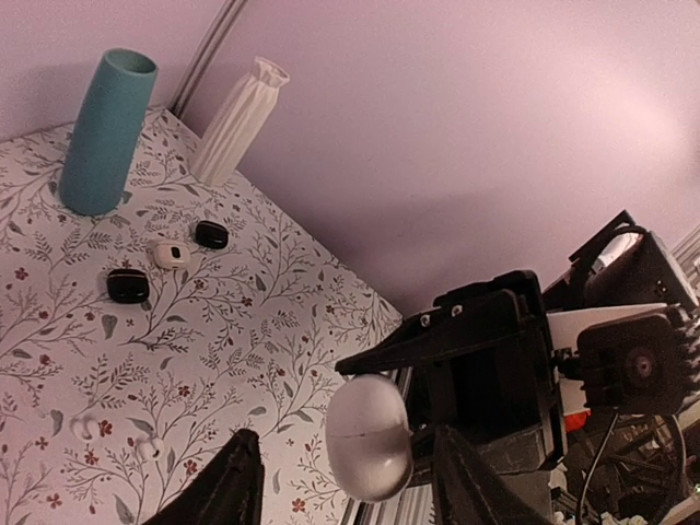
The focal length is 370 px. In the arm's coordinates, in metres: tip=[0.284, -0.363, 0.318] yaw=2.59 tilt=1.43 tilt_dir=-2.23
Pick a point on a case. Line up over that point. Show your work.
Case: at (369, 439)
Where the gripper would land: (347, 446)
Offset right in the picture ~ 0.001 m
Offset up in the picture ~ 0.000 m
Picture right, in the arm's axes = (cos(yaw), sin(yaw)) = (cos(2.59), sin(2.59)) = (-0.852, 0.524)
Picture up, in the arm's axes = (-sin(yaw), cos(yaw)) = (-0.524, -0.852)
Move = offset right * picture right + offset up * picture up = 0.001 * (-0.852, 0.524) + 0.000 * (-0.524, -0.852) = (-0.001, 0.001) m
Goal = tip + move = (0.284, -0.363) + (-0.001, 0.001) = (0.283, -0.362) m
Length of the move = sqrt((-0.001)**2 + 0.001**2) = 0.001 m
Lined up to begin with (within 0.02 m)? 0.001 < 0.02, so yes
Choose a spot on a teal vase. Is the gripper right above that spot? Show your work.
Teal vase: at (104, 131)
Where the gripper would land: (347, 446)
Offset right in the picture ~ -0.229 m
Offset up in the picture ~ 0.323 m
Picture right, in the arm's axes = (cos(yaw), sin(yaw)) = (cos(2.59), sin(2.59)) = (-0.852, 0.524)
Picture up, in the arm's axes = (-sin(yaw), cos(yaw)) = (-0.524, -0.852)
Move = offset right * picture right + offset up * picture up = -0.229 * (-0.852, 0.524) + 0.323 * (-0.524, -0.852) = (0.026, -0.395) m
Goal = tip + move = (0.284, -0.363) + (0.026, -0.395) = (0.310, -0.758) m
Length of the move = sqrt(0.026**2 + (-0.395)**2) = 0.396 m
Lined up (within 0.02 m)? 0.396 >= 0.02, so no
